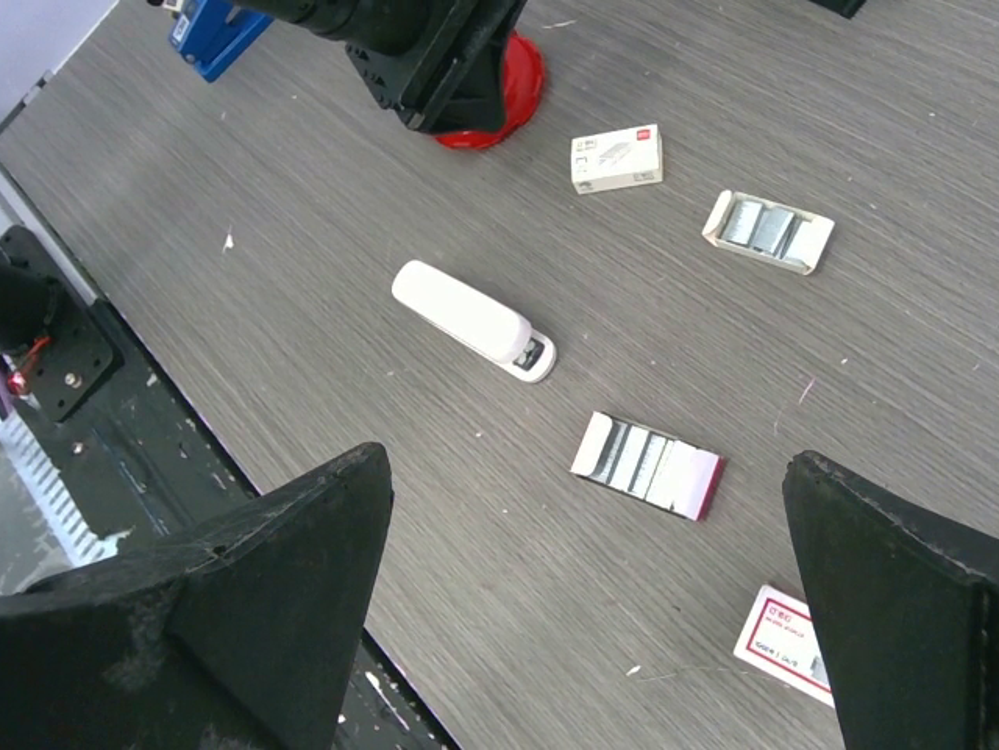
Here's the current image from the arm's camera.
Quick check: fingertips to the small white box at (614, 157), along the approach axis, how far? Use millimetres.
roughly 285 mm
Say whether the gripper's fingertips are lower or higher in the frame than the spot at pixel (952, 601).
higher
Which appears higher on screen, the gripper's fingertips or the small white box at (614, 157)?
the small white box at (614, 157)
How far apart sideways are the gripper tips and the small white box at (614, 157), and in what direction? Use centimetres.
right: 1.3 cm
